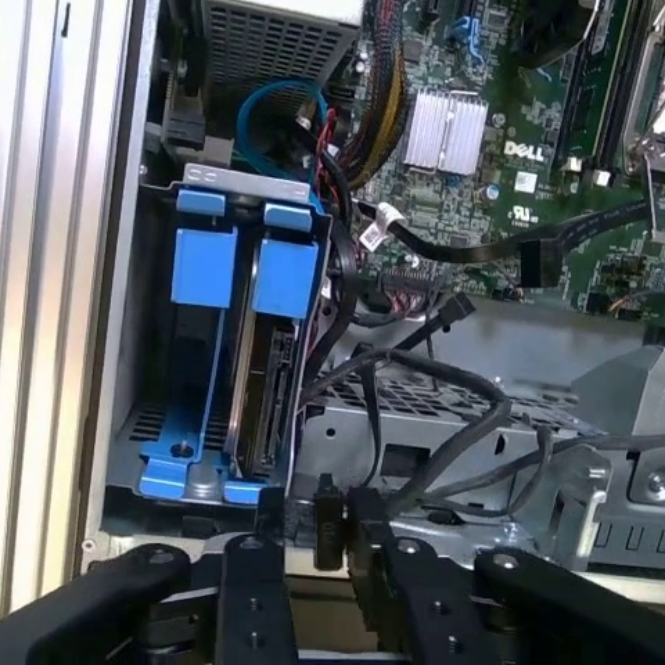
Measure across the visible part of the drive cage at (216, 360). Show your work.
True size: about 12.3 cm
Endpoints: (199, 503), (239, 173)
Size in pixels = sqrt((239 - 199)^2 + (503 - 173)^2) = 332 px
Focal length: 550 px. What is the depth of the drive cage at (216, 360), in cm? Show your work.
Depth = focal length * true size / size in pixels = 550 * 12.3 / 332 = 20.4 cm
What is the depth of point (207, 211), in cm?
18.6
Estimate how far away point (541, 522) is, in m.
0.251
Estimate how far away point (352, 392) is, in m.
0.307
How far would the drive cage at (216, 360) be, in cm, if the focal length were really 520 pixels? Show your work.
Depth = focal length * true size / size in pixels = 520 * 12.3 / 332 = 19.3 cm
